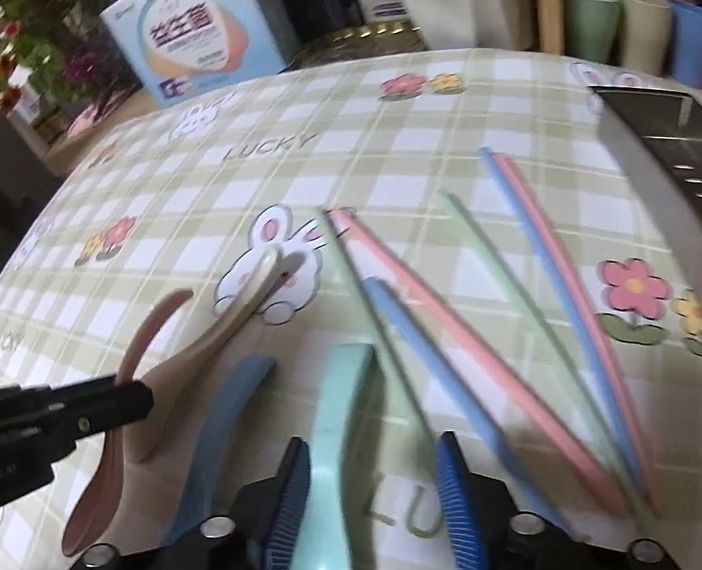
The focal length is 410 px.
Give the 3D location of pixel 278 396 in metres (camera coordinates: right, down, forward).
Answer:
(-0.036, 0.054, 0.194)

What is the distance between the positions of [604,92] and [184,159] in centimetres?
38.8

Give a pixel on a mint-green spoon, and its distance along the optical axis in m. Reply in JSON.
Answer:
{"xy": [325, 481], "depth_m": 0.146}

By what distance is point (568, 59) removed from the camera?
313 mm

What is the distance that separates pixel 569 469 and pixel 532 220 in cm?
13.7

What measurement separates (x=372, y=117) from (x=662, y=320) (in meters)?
0.271

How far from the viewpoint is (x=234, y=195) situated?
0.315 metres

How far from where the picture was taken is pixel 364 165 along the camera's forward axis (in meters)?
0.290

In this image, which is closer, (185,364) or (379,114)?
(185,364)

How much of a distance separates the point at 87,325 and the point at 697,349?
40.6 cm

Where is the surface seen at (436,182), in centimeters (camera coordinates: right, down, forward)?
(5.4, -6.8, 25.8)

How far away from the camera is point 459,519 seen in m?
0.076

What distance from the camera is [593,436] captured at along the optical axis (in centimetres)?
14.0

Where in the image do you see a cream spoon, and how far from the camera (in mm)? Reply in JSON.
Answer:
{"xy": [218, 336], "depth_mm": 222}

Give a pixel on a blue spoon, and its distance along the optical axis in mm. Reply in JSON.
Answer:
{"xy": [218, 436], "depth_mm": 168}

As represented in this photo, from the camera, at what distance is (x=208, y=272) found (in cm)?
26.6

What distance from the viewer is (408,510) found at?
144 mm

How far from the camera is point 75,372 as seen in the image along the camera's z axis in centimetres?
25.4

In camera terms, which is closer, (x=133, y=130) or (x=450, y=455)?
(x=450, y=455)

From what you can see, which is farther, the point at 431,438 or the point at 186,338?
the point at 186,338
